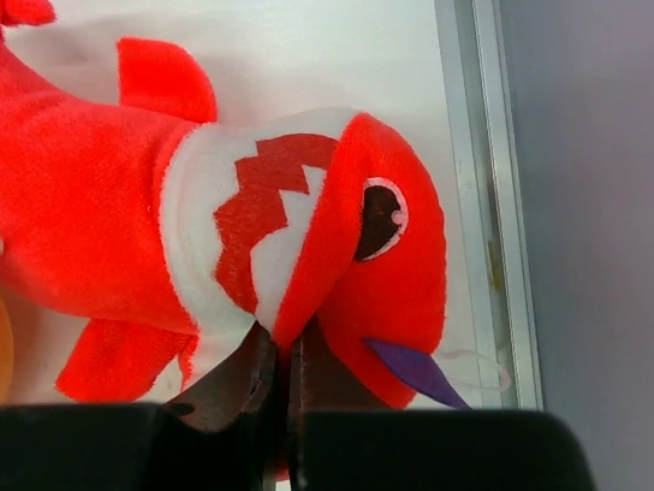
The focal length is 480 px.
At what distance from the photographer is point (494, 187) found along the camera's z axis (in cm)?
23.2

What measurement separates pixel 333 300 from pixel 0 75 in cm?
12.2

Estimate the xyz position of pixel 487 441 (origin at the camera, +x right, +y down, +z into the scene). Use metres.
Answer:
(0.011, 0.013, 0.032)

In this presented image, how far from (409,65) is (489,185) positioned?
0.068m

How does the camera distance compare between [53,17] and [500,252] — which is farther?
[500,252]

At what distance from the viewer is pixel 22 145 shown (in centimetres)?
13.5

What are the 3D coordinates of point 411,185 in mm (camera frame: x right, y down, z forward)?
(24, -17, 140)

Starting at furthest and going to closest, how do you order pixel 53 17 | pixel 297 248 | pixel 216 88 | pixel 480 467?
pixel 216 88 > pixel 53 17 > pixel 297 248 > pixel 480 467

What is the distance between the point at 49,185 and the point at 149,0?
104 millimetres

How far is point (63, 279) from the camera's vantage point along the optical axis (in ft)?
0.452

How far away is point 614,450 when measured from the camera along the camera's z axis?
22.3 centimetres

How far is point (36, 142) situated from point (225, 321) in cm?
7.7

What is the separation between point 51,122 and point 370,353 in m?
0.118

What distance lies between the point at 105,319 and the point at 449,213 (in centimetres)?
15.4

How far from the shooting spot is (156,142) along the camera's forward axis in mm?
141

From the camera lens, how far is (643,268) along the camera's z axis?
0.191m

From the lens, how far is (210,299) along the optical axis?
13.4 cm

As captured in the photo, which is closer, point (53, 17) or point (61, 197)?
point (61, 197)

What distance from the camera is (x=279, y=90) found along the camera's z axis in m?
0.207

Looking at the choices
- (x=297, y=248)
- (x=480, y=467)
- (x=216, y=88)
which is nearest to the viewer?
(x=480, y=467)

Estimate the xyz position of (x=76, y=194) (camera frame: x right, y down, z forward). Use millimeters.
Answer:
(-73, -15, 136)

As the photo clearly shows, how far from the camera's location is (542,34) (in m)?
0.219

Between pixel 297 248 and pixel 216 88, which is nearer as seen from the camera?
pixel 297 248
